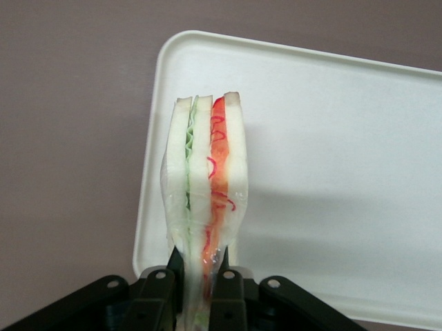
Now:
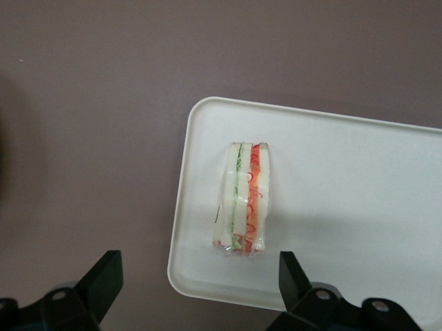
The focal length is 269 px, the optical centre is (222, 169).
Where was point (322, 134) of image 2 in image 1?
[335, 86]
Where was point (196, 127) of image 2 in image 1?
[170, 74]
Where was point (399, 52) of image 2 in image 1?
out of view
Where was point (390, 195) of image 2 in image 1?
[416, 165]
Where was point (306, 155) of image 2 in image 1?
[314, 113]
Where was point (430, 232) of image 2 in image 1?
out of view
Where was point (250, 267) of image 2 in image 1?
[239, 254]
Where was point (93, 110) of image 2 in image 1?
[29, 48]
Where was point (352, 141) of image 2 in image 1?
[373, 95]
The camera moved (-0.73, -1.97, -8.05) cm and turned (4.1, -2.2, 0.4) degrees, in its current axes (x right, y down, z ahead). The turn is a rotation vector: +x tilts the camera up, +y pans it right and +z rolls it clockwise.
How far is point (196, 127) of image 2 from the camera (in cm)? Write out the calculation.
Same point in image 1: (170, 74)
Lens distortion: small
Corrected for the turn = (170, 74) rotated by (-4.1, 2.2, -0.4) degrees = (181, 96)
Shift in y = 96 - 127 = -31 px
Pixels from centre = 96 - 169 = -73 px
Depth = (focal length * move down - pixels from centre * move ahead) / shift = (269 * (-1.97) - (-73) * (-8.05)) / (-31) = (-529.93 - 587.65) / (-31) = -1117.58 / (-31) = 36.1 cm
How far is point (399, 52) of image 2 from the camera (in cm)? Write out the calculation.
Same point in image 1: out of view, so can't triangulate
Depth ~ 34.0 cm
